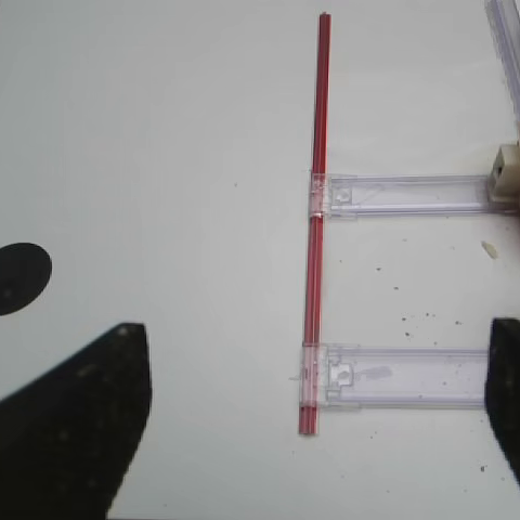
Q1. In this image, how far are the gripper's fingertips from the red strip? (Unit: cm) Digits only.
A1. 23.9

